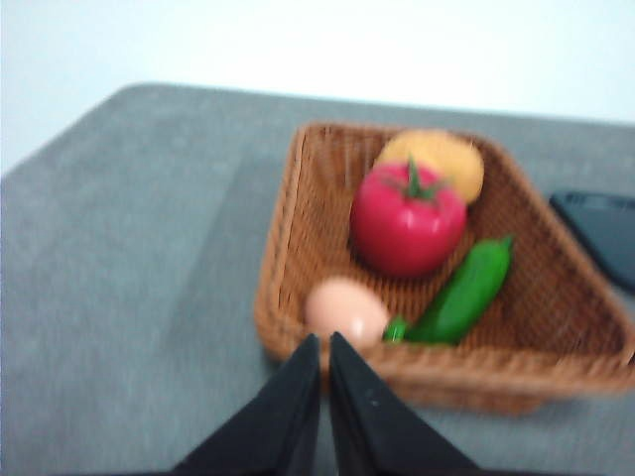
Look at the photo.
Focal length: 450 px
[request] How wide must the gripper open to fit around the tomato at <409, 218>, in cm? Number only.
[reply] 7.5
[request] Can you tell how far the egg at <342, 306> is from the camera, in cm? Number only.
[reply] 24.8
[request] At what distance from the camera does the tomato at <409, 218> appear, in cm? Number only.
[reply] 28.2
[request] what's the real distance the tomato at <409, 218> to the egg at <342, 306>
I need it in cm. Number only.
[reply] 7.4
